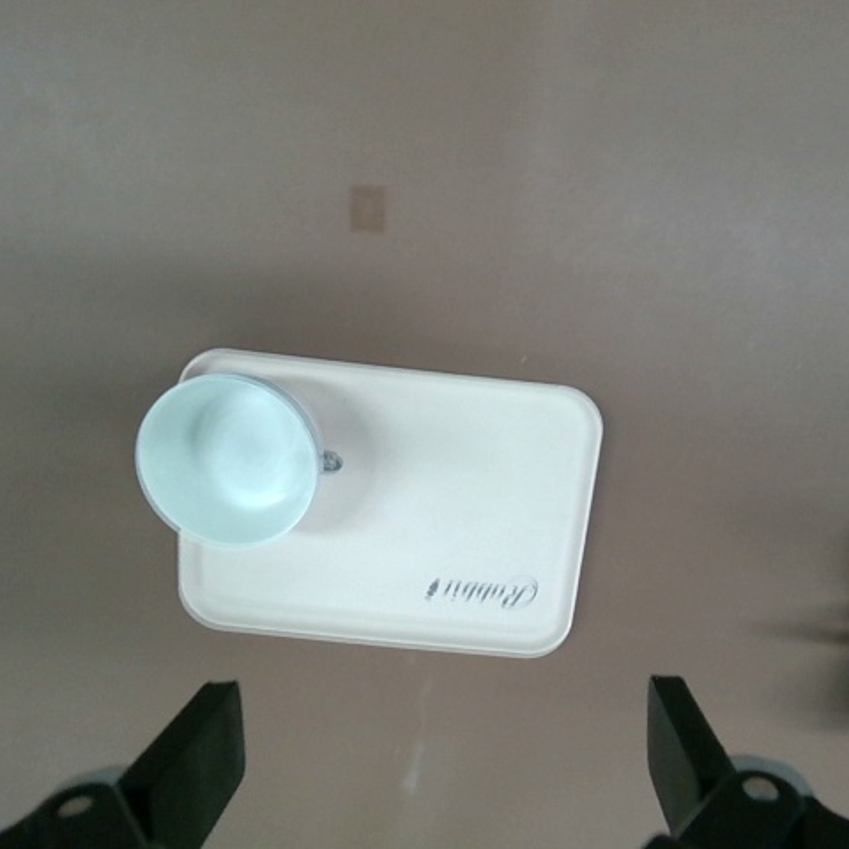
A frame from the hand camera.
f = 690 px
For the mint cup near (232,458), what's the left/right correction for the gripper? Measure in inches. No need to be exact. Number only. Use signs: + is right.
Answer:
-7
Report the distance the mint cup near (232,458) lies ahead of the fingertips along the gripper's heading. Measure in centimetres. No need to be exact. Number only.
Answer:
33
